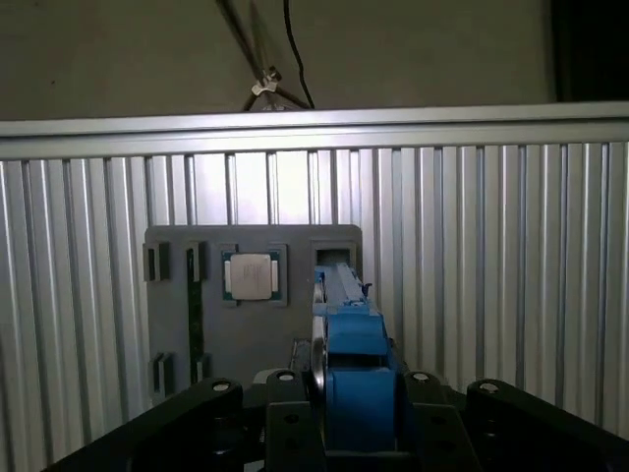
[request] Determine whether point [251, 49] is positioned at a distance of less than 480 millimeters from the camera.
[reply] no
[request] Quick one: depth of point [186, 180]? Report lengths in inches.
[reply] 14.6 inches
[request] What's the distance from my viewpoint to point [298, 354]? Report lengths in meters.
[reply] 0.144 meters
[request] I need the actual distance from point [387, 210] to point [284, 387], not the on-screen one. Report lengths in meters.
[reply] 0.282 meters
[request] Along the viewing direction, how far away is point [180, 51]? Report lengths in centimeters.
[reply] 115.3 centimeters
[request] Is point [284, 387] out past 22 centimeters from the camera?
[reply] no
